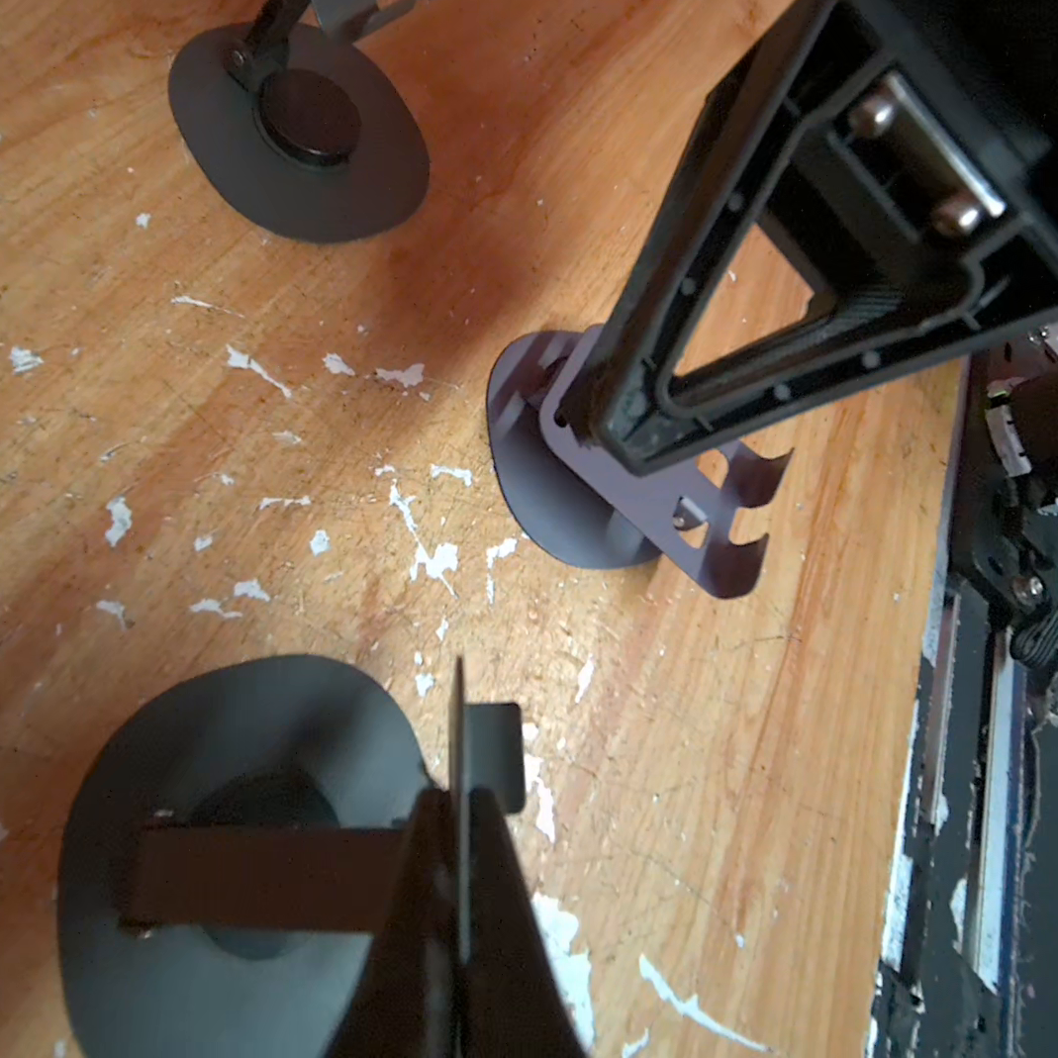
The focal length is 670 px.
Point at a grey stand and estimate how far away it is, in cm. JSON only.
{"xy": [602, 520], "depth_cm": 22.7}
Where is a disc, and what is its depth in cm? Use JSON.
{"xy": [279, 742], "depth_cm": 16.3}
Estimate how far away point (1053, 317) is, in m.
0.13
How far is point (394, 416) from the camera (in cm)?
20.5
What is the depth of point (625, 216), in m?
0.28
